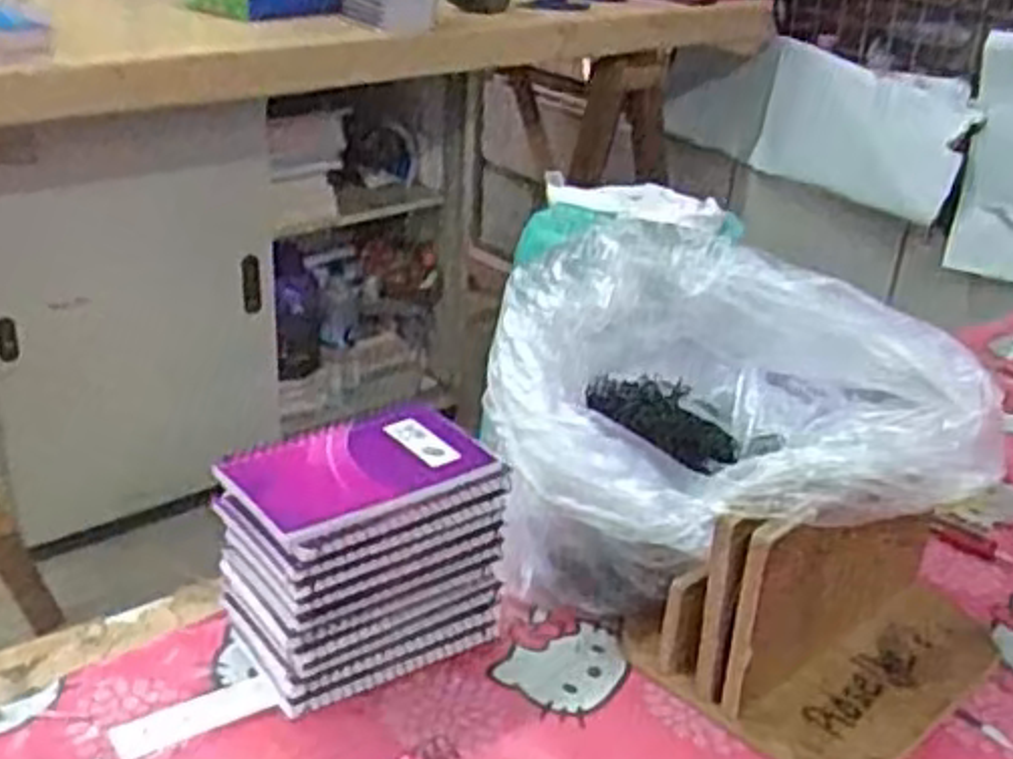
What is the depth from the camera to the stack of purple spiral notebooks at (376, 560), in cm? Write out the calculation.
Opposite edges: (222, 598), (503, 504)
Real size across the view ≈ 16.6 cm
Size in pixels = sqrt((503 - 222)^2 + (598 - 504)^2) = 296 px
Focal length ≈ 1150 px
Distance = focal length * real size / size in pixels = 1150 * 16.6 / 296 = 64.5 cm
